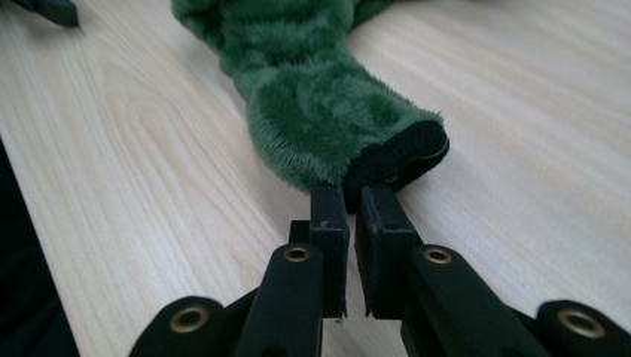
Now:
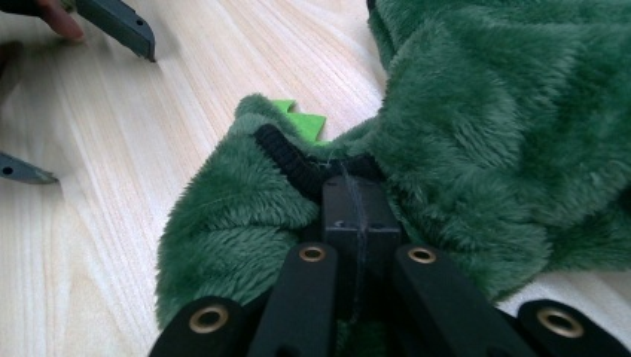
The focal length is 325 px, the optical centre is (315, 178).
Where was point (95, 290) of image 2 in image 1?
[119, 70]
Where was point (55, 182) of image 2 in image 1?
[77, 27]
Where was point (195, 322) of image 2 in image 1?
on the gripper
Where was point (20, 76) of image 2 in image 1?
out of view
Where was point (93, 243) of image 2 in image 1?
[112, 51]
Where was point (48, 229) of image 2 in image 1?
[77, 52]
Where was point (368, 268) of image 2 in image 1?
moved
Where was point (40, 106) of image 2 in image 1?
out of view
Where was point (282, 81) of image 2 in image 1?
out of view
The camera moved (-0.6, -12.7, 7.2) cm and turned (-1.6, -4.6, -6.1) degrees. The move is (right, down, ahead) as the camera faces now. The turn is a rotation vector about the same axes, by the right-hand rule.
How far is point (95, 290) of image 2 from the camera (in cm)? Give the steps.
Same point in image 1: (119, 70)
Lens distortion: small
With the camera's turn undone = (119, 70) rotated by (1.6, 4.6, 6.1) degrees = (164, 46)
Shift in y = 46 - 290 = -244 px
Pixels from centre = 46 - 178 = -132 px
Depth = (focal length * move down - pixels from centre * move ahead) / shift = (325 * (-12.7) - (-132) * 7.2) / (-244) = (-4127.5 - (-950.4)) / (-244) = -3177.1 / (-244) = 13.0 cm
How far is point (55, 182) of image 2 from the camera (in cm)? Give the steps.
Same point in image 1: (77, 27)
Lens distortion: small
With the camera's turn undone = (77, 27) rotated by (1.6, 4.6, 6.1) degrees = (129, 2)
Shift in y = 2 - 182 = -180 px
Pixels from centre = 2 - 178 = -176 px
Depth = (focal length * move down - pixels from centre * move ahead) / shift = (325 * (-12.7) - (-176) * 7.2) / (-180) = (-4127.5 - (-1267.2)) / (-180) = -2860.3 / (-180) = 15.9 cm
